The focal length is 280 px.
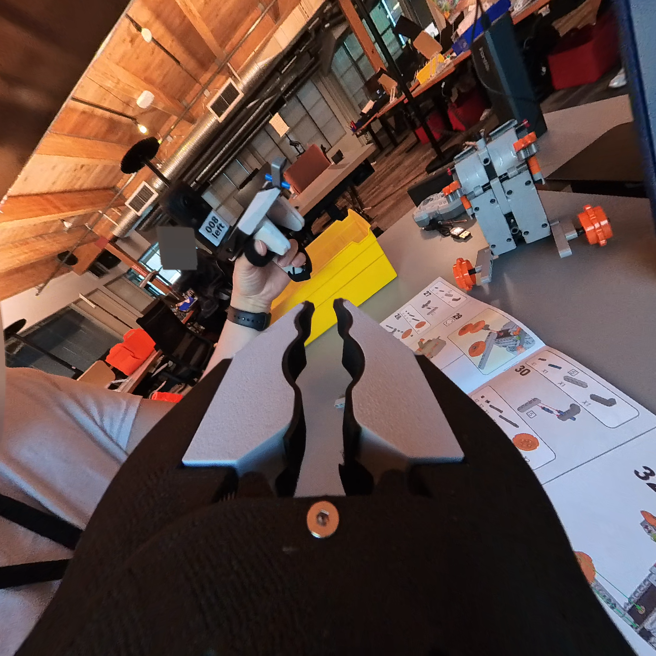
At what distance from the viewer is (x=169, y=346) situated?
2410 mm

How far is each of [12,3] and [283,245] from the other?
336.4 cm

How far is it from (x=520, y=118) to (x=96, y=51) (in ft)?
10.72

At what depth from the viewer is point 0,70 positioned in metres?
2.02

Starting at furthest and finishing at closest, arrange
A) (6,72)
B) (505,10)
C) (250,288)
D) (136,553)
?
(6,72), (505,10), (250,288), (136,553)

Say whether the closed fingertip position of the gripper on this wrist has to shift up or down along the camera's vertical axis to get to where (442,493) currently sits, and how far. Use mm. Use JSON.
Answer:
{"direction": "down", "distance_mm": 48}

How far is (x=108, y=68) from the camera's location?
3.38 m

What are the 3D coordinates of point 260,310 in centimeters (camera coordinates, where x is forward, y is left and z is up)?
(40.8, 9.9, 2.6)

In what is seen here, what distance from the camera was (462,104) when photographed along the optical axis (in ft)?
9.77

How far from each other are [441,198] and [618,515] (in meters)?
0.47

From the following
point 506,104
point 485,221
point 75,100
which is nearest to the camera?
point 485,221

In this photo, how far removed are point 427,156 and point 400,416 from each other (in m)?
4.36

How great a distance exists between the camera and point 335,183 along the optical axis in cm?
152.4

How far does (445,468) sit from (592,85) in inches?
123.13

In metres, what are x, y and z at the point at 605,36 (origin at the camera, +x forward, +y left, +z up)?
(1.795, -1.810, 1.901)

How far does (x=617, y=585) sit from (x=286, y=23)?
721.9 centimetres

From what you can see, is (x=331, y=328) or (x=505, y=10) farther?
(x=505, y=10)

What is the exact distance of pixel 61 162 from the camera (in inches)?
163.45

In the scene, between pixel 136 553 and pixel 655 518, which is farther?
pixel 655 518

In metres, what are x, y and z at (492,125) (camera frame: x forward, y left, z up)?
(2.680, -1.602, 1.968)

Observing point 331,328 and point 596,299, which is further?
point 331,328

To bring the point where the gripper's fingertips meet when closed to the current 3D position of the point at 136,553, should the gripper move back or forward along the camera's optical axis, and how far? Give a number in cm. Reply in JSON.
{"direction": "back", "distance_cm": 10.7}

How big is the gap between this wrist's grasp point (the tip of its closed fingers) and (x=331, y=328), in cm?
35.2

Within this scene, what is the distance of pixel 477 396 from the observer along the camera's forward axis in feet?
0.76

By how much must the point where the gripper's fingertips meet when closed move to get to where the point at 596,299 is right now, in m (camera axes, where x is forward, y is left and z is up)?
(0.070, -0.219, 0.010)

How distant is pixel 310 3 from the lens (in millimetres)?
4638

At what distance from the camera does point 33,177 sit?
403.0 cm
